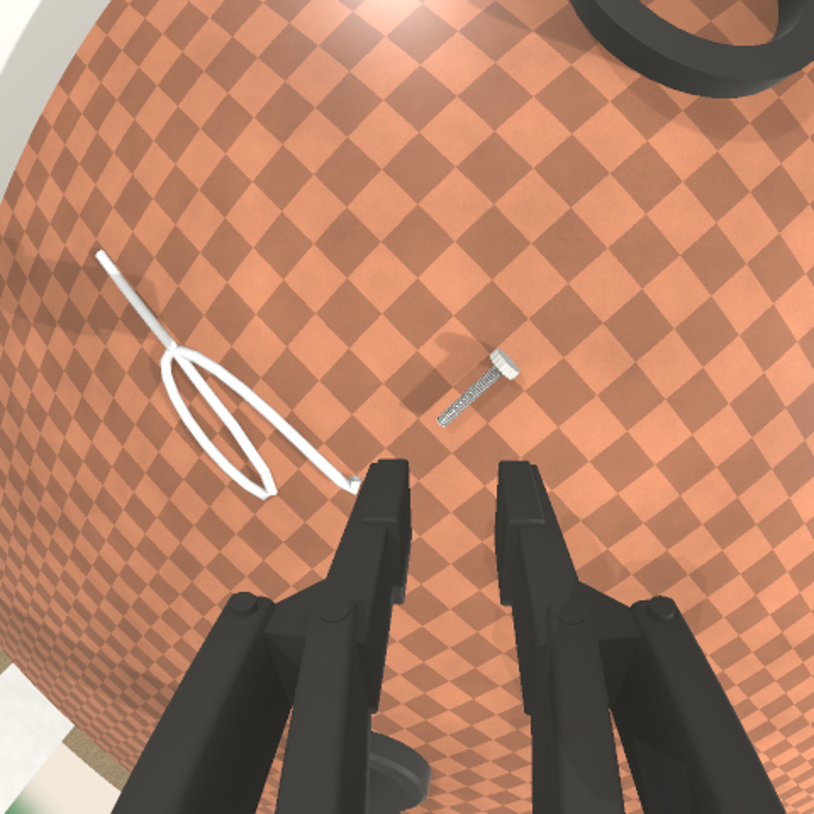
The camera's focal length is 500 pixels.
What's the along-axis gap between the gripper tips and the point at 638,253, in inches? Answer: I'd say 2.8 in.
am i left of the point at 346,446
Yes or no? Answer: No.
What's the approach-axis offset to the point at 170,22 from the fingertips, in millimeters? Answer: 107 mm ahead.
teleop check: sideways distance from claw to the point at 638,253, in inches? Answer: Best guess: 2.6 in right.
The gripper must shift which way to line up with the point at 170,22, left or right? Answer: Left for the point at 170,22.
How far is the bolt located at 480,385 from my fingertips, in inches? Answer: roughly 2.6 in
